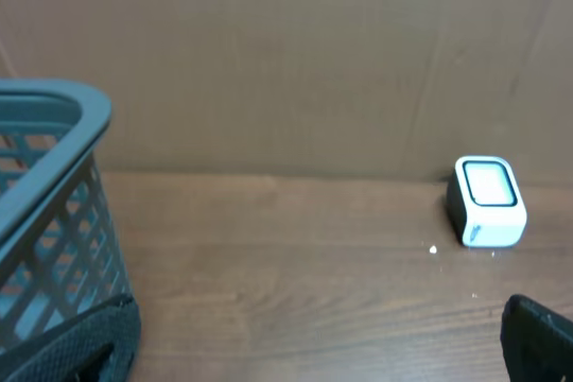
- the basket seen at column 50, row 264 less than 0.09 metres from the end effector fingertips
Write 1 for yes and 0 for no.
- 0
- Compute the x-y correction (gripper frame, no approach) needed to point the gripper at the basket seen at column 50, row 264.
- 0.162 metres to the left / 0.059 metres down
